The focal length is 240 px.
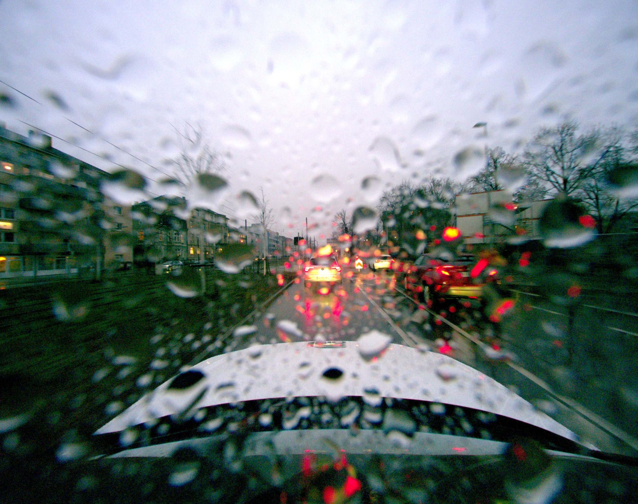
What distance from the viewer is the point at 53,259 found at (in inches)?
1292

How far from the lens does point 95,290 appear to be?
13121mm

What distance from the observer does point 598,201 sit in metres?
40.2

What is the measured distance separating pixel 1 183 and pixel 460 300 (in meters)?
46.9

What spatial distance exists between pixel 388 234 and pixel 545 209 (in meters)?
35.5

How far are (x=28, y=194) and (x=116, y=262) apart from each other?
13.4 metres

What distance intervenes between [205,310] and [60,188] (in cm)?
4269

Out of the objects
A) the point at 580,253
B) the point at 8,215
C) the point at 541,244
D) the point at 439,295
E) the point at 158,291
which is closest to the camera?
the point at 439,295

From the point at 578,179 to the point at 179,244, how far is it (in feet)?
243

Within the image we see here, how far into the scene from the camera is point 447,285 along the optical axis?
606 centimetres

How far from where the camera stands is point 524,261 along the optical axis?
69.2 ft

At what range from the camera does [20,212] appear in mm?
29362

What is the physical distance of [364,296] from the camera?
59.1 feet

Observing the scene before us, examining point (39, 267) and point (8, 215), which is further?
point (39, 267)

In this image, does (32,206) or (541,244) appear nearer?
(541,244)

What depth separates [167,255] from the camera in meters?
56.2

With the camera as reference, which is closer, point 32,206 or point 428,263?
point 428,263

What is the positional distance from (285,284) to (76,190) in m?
42.6

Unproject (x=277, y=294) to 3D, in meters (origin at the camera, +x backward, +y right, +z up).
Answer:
(-8.39, -1.62, -1.53)

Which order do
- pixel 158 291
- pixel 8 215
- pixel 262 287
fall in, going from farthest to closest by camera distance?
pixel 8 215 → pixel 158 291 → pixel 262 287

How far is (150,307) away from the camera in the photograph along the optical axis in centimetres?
695

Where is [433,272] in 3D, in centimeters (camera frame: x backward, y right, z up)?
(-644, 298, -58)

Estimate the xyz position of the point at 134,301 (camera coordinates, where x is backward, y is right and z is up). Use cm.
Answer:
(-865, -684, -183)
